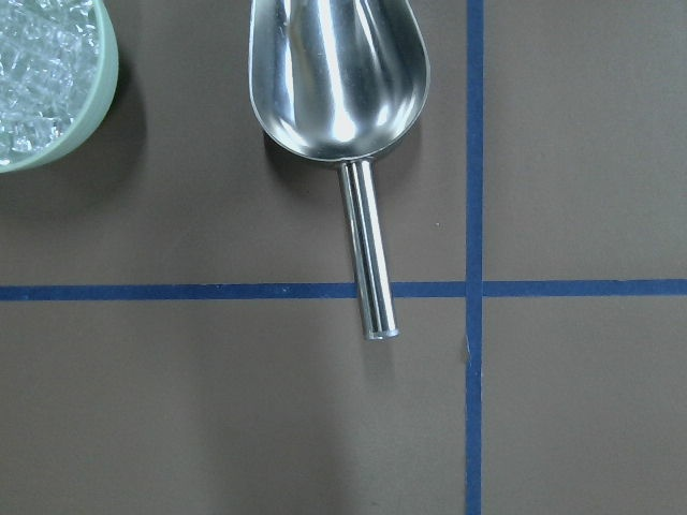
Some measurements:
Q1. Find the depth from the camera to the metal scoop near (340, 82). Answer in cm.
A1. about 27.6 centimeters

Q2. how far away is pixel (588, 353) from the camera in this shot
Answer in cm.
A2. about 30.7 centimeters

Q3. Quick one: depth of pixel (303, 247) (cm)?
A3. about 31.2 centimeters

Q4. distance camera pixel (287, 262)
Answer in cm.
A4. about 31.3 centimeters

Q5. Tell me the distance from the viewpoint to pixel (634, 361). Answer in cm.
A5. about 30.6 centimeters

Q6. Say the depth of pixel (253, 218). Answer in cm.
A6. about 31.2 centimeters

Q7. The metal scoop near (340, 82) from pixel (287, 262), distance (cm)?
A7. about 11.3 centimeters

